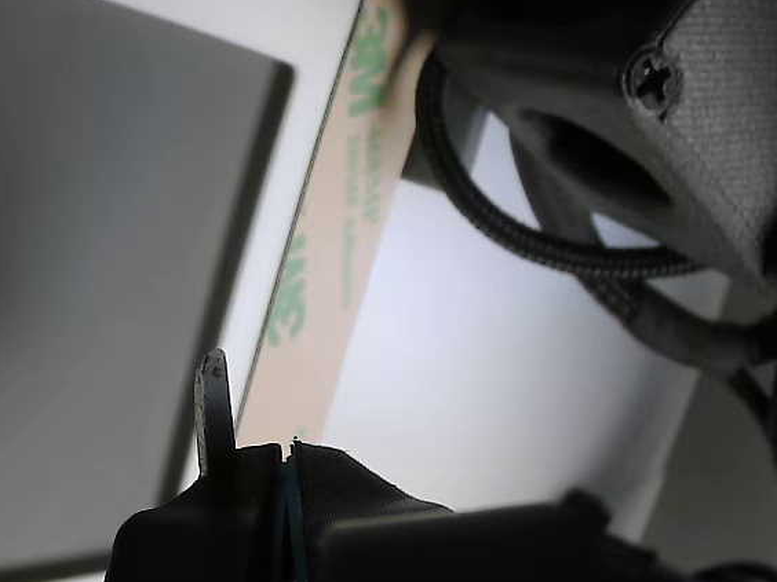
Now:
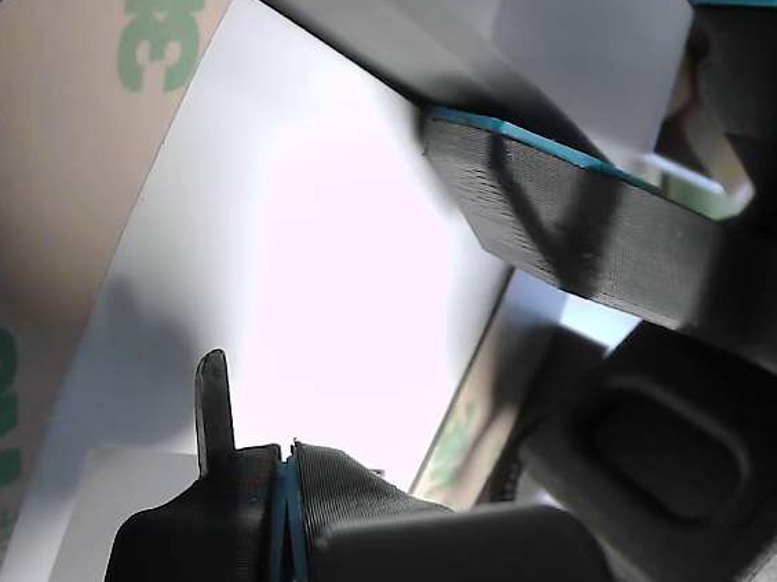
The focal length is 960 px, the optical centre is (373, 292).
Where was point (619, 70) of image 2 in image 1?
out of view
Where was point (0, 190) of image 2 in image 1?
out of view
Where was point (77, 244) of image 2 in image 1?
out of view
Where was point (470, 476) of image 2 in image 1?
[400, 110]
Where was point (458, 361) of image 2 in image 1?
out of view
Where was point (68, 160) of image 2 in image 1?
out of view
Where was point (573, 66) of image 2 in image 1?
out of view
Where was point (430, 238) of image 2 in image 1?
out of view
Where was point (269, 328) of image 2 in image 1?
out of view
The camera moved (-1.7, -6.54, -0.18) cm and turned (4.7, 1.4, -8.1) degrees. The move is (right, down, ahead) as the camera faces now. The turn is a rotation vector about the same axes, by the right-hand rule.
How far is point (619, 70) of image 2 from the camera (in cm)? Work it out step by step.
Same point in image 1: out of view, so can't triangulate
Depth ~ 30.4 cm
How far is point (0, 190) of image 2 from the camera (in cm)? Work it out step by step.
Same point in image 1: out of view, so can't triangulate
Depth ~ 9.5 cm
